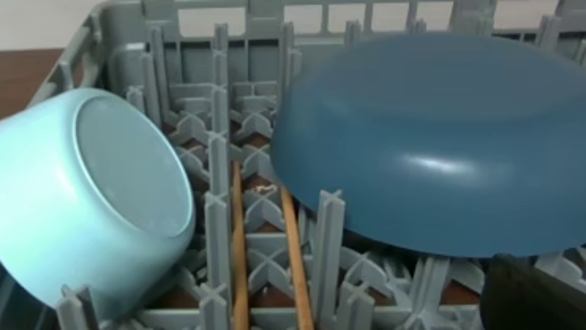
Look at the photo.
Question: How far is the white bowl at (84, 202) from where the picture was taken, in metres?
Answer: 0.22 m.

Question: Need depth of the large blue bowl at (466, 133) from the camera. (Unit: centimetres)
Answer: 24 cm.

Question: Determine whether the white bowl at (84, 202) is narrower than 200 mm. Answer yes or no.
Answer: Yes.

